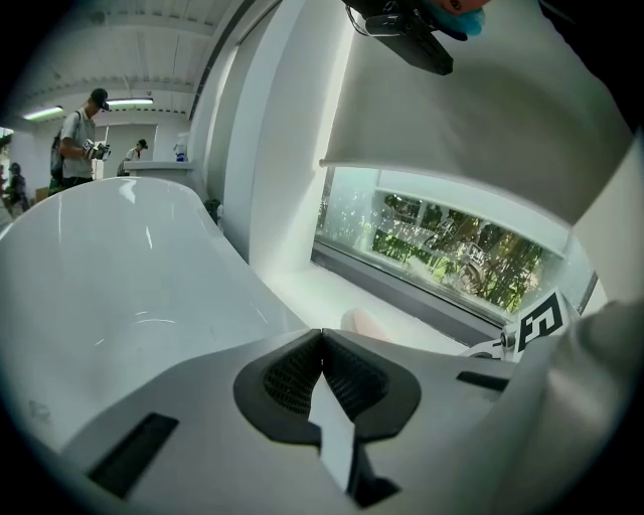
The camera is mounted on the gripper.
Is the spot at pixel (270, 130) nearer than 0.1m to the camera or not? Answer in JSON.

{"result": false}

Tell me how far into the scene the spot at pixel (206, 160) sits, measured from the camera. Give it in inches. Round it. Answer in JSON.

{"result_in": 32}

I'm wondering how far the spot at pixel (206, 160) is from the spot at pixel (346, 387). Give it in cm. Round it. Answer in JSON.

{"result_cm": 134}

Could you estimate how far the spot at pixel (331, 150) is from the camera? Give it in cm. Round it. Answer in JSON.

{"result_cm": 33}

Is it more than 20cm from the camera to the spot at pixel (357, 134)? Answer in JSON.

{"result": true}

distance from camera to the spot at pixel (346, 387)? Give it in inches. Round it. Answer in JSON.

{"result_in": 3}

